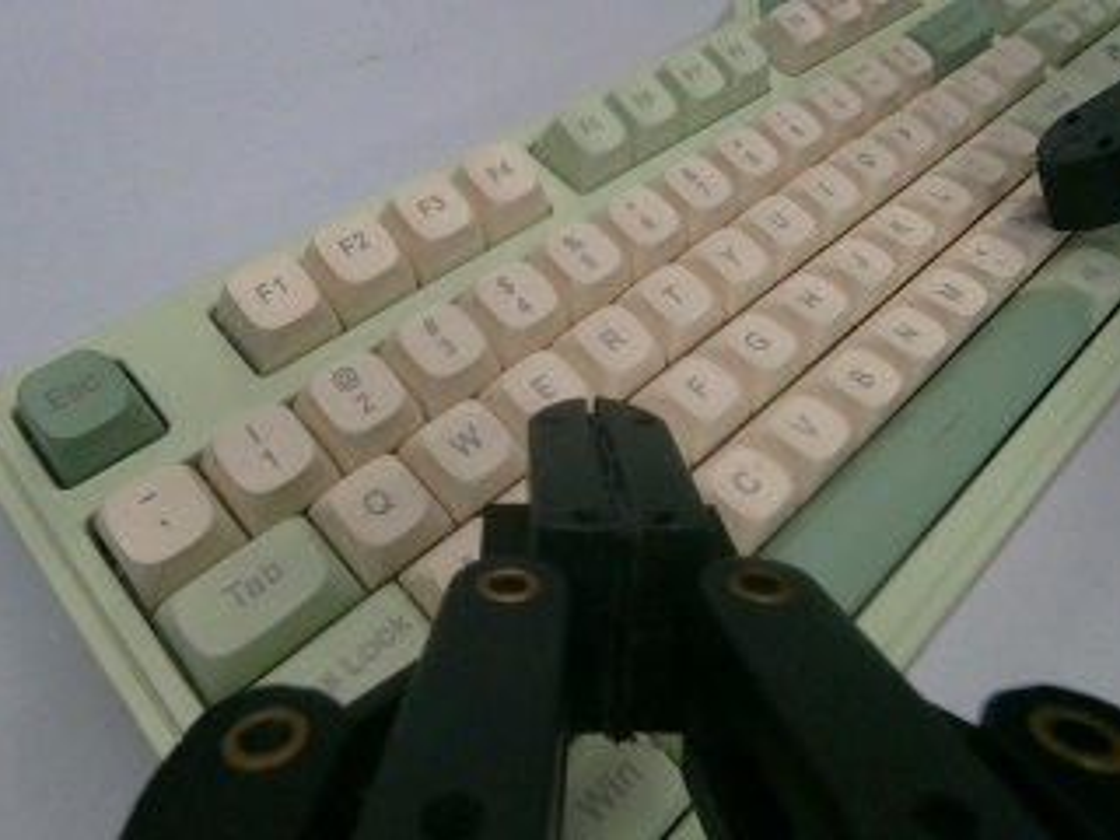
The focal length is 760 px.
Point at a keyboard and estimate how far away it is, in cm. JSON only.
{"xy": [743, 250], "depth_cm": 16.9}
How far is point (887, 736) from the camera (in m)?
0.051
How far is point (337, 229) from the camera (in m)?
0.151
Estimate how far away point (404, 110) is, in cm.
24.1
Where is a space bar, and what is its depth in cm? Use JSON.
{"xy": [848, 537], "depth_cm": 13.4}
